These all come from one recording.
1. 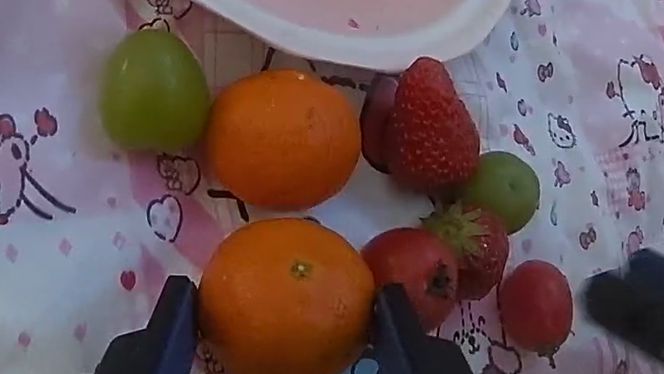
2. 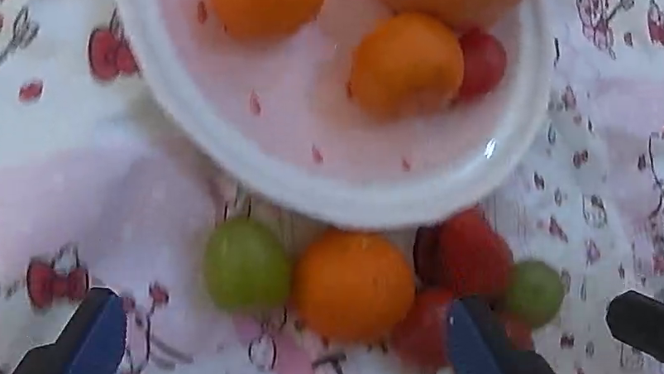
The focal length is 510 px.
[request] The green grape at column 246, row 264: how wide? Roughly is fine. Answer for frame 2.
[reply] That'd be about 30 mm.
